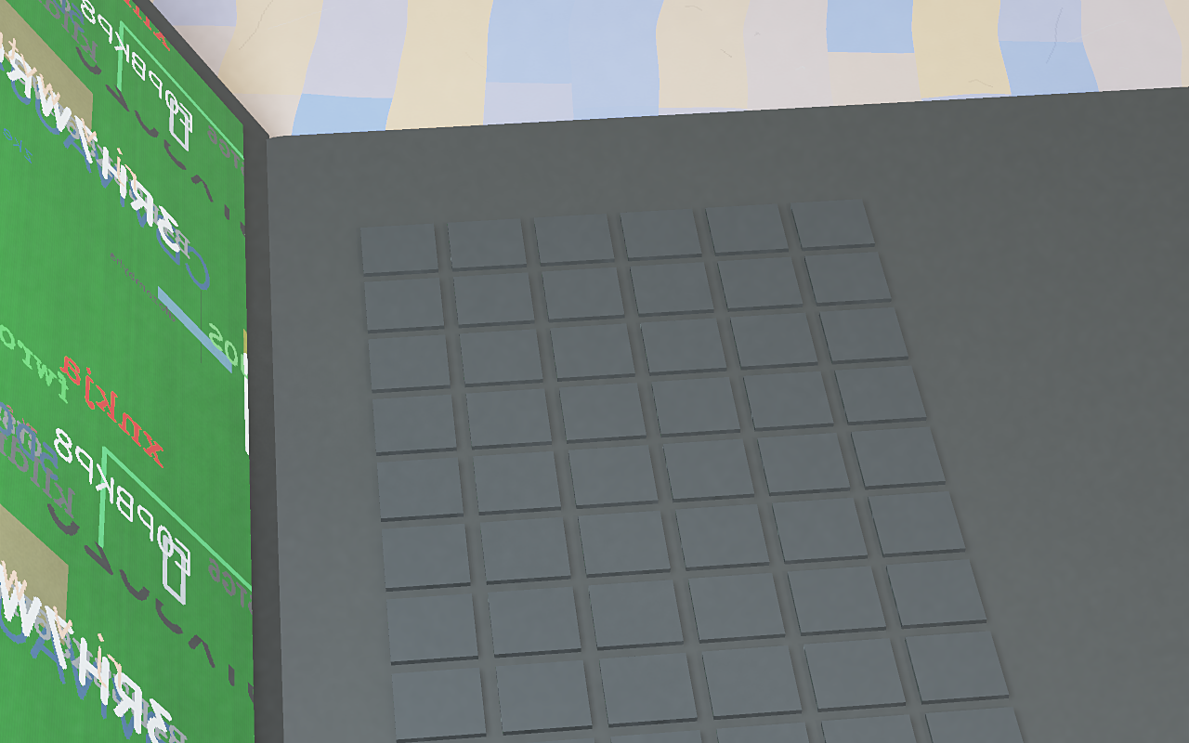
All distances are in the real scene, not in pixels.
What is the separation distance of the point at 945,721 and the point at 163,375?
15.8cm

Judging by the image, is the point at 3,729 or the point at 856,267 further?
the point at 856,267

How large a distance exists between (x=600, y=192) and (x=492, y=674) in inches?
5.80

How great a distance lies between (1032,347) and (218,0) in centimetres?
23.7

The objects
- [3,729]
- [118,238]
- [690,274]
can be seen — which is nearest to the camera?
[3,729]

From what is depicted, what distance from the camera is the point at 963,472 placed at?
21.56 inches

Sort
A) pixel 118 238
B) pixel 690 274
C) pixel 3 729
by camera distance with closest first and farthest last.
pixel 3 729, pixel 118 238, pixel 690 274

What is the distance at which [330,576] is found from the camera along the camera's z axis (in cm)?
52.4

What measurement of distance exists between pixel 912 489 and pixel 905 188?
99 mm

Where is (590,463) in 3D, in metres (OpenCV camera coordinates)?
(-0.001, 0.018, 0.547)

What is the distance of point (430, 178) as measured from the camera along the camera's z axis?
2.031 ft

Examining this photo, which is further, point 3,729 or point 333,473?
point 333,473

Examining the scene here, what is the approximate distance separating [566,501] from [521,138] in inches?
4.74

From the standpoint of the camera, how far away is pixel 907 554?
1.737 ft

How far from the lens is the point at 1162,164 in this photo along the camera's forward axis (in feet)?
2.053

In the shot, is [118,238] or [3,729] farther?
[118,238]

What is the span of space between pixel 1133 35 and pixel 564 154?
15.7 centimetres

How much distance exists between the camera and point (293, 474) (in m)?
0.545

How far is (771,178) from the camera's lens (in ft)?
2.035

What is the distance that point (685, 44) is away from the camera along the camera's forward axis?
682 mm

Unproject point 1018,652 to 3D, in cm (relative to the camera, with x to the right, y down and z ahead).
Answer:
(7.8, 5.2, 51.1)

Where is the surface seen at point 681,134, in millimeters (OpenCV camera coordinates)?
(20, -54, 633)

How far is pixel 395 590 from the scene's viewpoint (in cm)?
52.1
